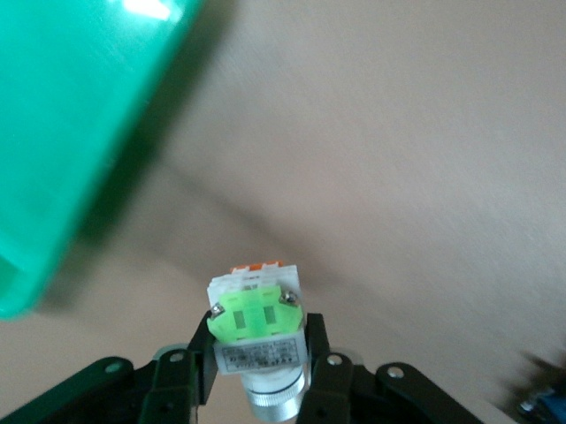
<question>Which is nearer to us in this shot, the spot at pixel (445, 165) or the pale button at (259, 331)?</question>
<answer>The pale button at (259, 331)</answer>
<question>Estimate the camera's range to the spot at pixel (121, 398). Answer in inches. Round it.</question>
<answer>4 inches</answer>
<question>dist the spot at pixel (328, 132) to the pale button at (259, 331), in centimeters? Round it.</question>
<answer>11 centimeters</answer>
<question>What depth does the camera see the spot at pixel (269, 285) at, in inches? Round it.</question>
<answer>5 inches</answer>
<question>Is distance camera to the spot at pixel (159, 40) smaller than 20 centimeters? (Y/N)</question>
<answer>Y</answer>
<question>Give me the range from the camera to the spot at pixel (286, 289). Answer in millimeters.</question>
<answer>133 millimeters</answer>
